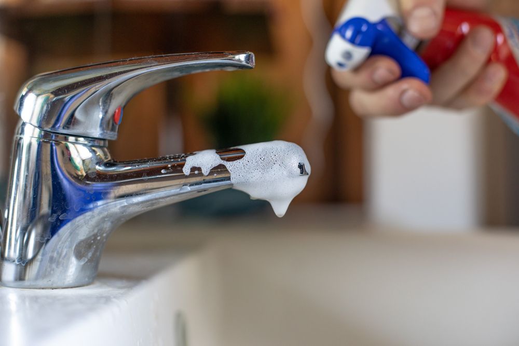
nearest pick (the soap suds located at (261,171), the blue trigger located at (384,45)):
The soap suds.
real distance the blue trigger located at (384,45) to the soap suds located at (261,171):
18.2 centimeters.
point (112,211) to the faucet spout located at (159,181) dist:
3.3 centimeters.
